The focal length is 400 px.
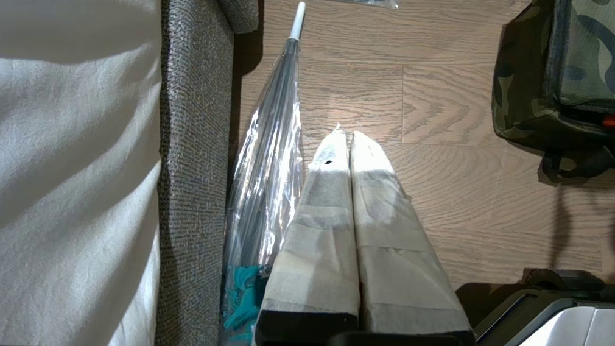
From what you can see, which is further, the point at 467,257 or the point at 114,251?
the point at 467,257

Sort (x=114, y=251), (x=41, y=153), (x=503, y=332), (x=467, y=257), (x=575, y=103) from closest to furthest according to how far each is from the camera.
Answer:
(x=41, y=153), (x=114, y=251), (x=503, y=332), (x=575, y=103), (x=467, y=257)

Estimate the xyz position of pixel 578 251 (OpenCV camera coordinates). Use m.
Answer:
(0.424, 0.124, 0.615)

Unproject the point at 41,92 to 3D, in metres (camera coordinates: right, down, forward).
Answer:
(-0.118, -0.036, 0.173)

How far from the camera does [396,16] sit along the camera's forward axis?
0.659 meters

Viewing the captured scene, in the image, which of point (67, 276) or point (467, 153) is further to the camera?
point (467, 153)

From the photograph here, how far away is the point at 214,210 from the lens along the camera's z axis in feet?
1.475

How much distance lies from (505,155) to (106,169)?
59.4 cm

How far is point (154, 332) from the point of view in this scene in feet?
0.989

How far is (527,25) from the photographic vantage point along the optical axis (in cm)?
56.1

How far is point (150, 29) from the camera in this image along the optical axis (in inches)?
10.95

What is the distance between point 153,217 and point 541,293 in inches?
14.81

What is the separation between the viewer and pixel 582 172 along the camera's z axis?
1.738 ft

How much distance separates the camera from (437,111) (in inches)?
25.25

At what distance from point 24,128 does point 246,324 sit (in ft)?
1.413

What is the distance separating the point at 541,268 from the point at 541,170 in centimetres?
15.4

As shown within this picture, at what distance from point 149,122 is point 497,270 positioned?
1.834 ft

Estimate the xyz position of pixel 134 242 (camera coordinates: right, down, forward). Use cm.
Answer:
(-11.3, 4.5, 25.8)

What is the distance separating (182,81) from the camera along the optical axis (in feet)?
1.108

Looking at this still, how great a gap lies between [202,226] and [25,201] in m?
0.243

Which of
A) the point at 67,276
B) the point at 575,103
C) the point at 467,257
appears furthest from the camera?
the point at 467,257

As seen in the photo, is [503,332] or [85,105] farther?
[503,332]

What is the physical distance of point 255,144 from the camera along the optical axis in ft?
2.013
